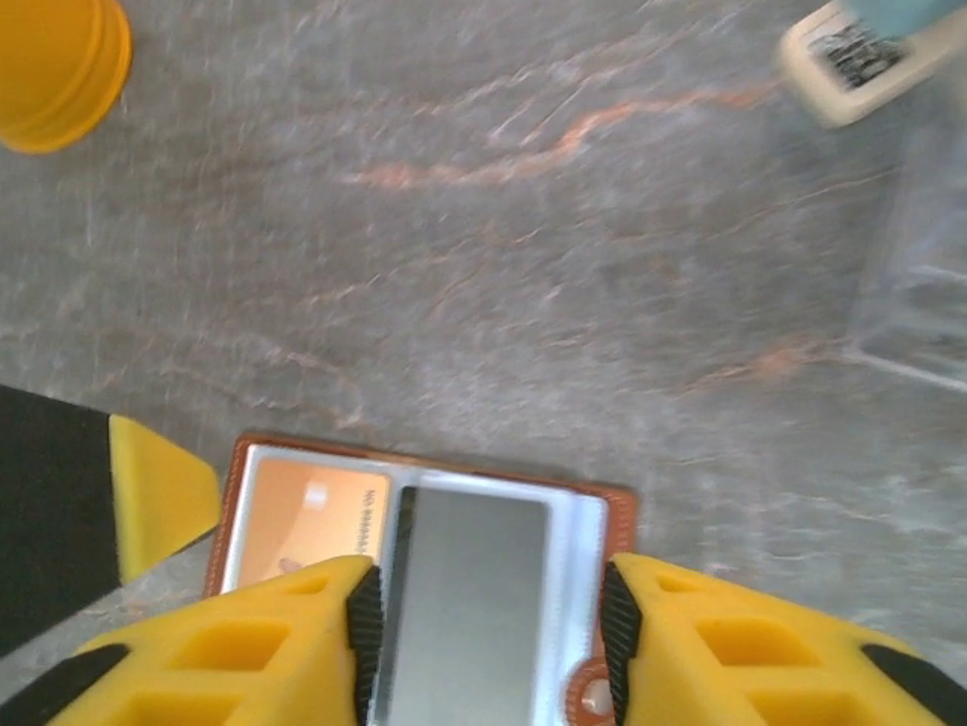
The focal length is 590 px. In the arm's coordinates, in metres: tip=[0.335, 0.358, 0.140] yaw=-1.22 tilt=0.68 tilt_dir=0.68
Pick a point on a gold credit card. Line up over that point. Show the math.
Gold credit card: pixel (318, 513)
Where the gripper would land: (575, 520)
Gap right in the image ≈ -0.096 m
Gap up in the image ≈ 0.001 m
Image right, in the arm's axes = (cos(yaw), sin(yaw)) = (cos(-1.22), sin(-1.22)) = (0.344, -0.939)
Image up, in the arm's axes = (-sin(yaw), cos(yaw)) = (0.939, 0.344)
Move = gap right × image right + gap up × image up = -0.096 × (0.344, -0.939) + 0.001 × (0.939, 0.344) = (-0.032, 0.090) m
Target = tip + move = (0.335, 0.358) + (-0.032, 0.090) = (0.303, 0.448) m
Distance to move = √((-0.032)² + 0.090²) = 0.096 m
Lined up already (within 0.02 m)? 0.096 ≥ 0.02, so no
